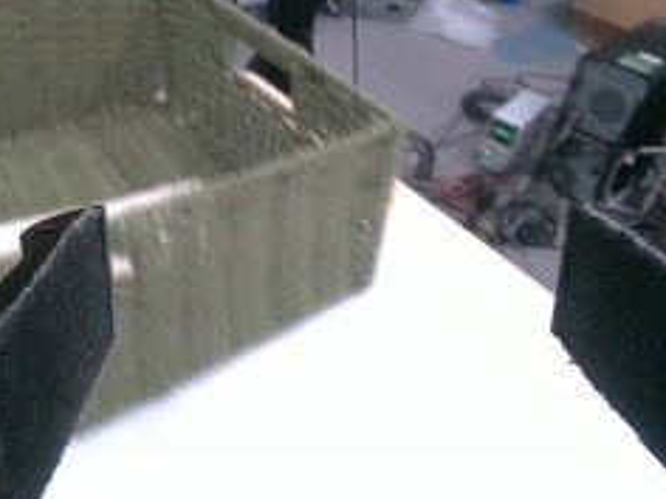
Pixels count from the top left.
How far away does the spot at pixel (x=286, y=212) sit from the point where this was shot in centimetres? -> 29.6
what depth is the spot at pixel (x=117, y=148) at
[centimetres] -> 45.4
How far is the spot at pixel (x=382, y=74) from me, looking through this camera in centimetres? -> 208.1
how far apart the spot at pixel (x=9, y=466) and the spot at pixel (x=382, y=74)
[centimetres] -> 211.8
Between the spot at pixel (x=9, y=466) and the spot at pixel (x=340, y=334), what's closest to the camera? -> spot at pixel (x=9, y=466)
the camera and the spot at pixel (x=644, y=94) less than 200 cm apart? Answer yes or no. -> yes
